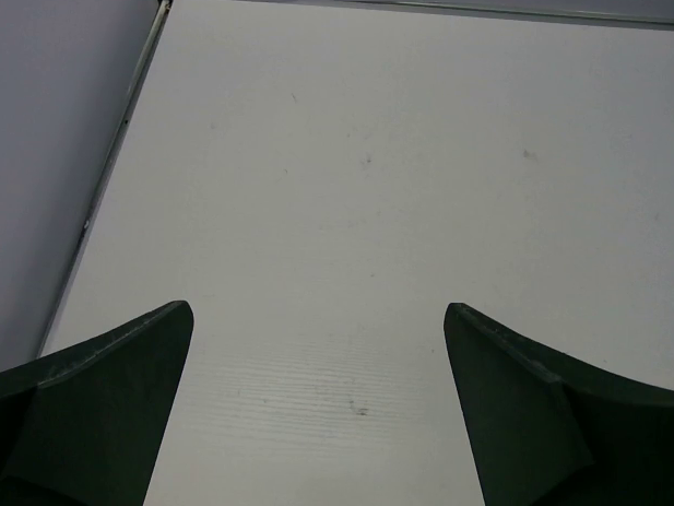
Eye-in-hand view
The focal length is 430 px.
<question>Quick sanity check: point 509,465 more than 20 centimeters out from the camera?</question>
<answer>no</answer>
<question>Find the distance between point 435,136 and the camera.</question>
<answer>~50.4 centimeters</answer>
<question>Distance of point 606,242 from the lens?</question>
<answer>~44.7 centimeters</answer>
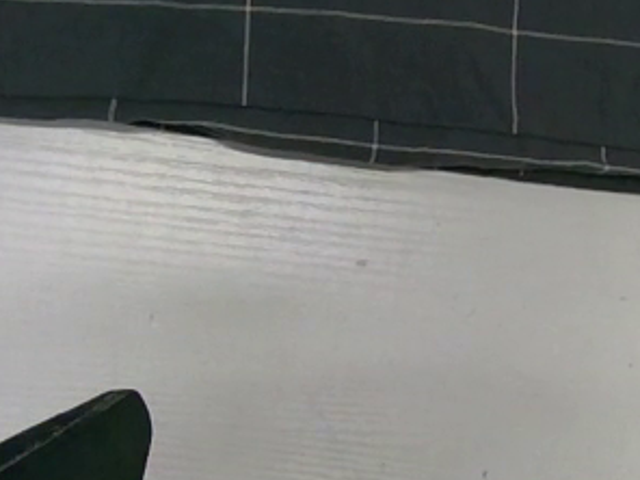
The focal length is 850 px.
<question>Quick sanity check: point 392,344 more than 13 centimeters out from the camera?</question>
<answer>yes</answer>
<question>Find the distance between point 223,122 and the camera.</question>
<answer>~29.1 centimeters</answer>
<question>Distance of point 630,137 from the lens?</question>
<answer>~30.7 centimeters</answer>
